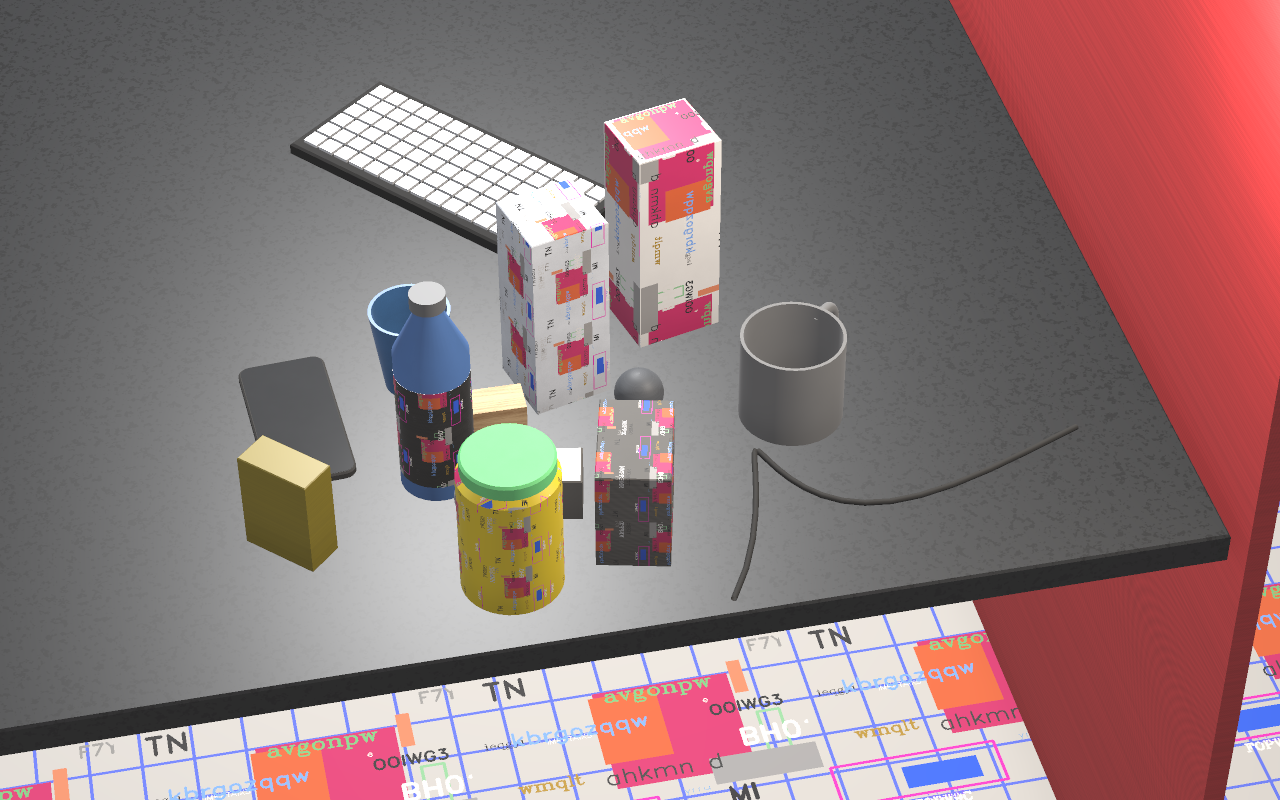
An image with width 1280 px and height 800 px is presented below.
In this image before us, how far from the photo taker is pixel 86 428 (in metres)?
2.600

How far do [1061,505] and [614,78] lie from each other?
28.28 inches

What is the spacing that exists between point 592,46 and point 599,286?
53.8cm

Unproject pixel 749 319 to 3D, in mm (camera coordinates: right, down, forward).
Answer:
(93, -68, 2575)

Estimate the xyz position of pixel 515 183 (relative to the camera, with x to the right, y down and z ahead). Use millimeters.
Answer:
(-116, -202, 2830)

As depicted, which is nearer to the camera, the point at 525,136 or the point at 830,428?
the point at 830,428

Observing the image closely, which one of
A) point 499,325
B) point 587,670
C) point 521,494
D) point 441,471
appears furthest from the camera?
point 587,670

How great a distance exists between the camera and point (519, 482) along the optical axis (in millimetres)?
2341

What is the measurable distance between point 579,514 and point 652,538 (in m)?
0.086

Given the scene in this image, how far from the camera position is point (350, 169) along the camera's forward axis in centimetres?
285.2

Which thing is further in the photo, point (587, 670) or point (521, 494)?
point (587, 670)

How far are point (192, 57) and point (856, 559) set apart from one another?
0.946 m

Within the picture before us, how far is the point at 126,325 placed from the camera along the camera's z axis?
270.3cm

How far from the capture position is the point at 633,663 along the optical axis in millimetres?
3320

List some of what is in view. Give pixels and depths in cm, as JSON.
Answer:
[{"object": "ball", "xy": [639, 385], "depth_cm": 258.0}, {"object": "box", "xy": [634, 482], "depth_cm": 241.0}]

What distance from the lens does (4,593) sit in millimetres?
2451

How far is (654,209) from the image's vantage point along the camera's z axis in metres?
2.583

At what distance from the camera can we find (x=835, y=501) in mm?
2526
